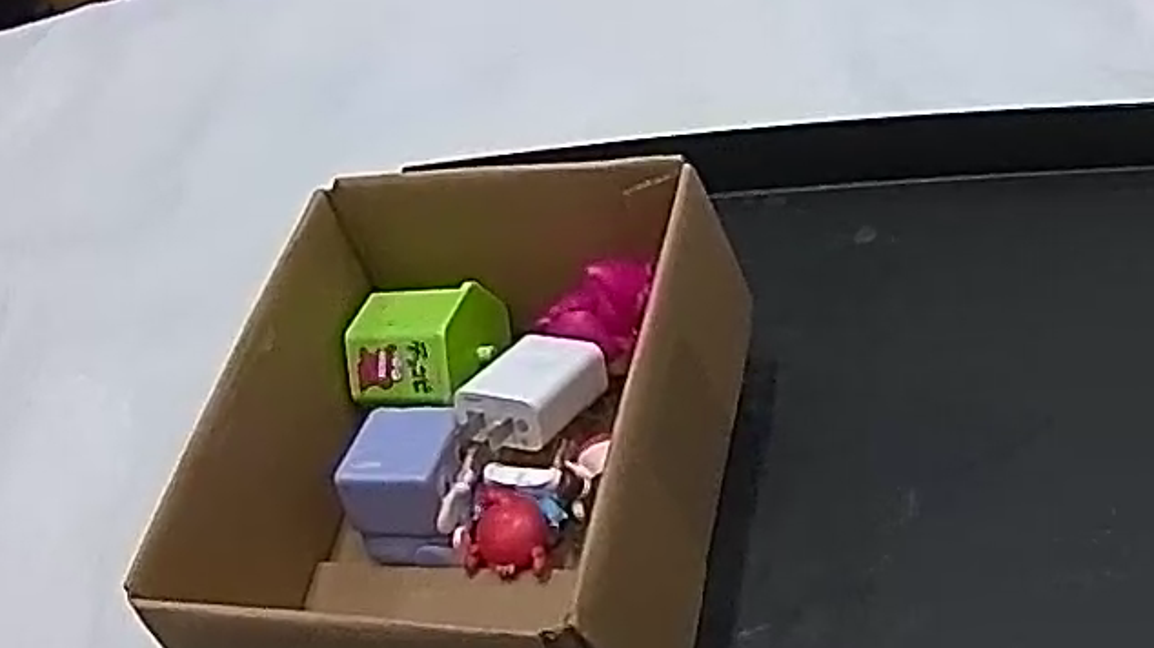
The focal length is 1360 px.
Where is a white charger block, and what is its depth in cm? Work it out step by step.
Position in the image: (528, 390)
Endpoints: (471, 441), (593, 345)
Span in the image = √((593 - 471)² + (441 - 345)²) = 155 px
Physical span ≈ 5.8 cm
Depth = focal length · physical span / span in the image = 1360 · 5.8 / 155 = 50.9 cm
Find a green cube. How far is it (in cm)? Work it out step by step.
Position in the image: (415, 341)
Endpoints: (343, 356), (511, 337)
Span in the image = √((511 - 343)² + (356 - 337)²) = 169 px
Physical span ≈ 6.8 cm
Depth = focal length · physical span / span in the image = 1360 · 6.8 / 169 = 54.7 cm
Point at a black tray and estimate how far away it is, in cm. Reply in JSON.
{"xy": [1034, 519], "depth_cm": 47.3}
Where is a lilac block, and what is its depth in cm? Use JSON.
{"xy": [395, 468], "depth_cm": 48.3}
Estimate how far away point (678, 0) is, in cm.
75.3
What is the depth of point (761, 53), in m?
0.704
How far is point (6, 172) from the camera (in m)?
0.839
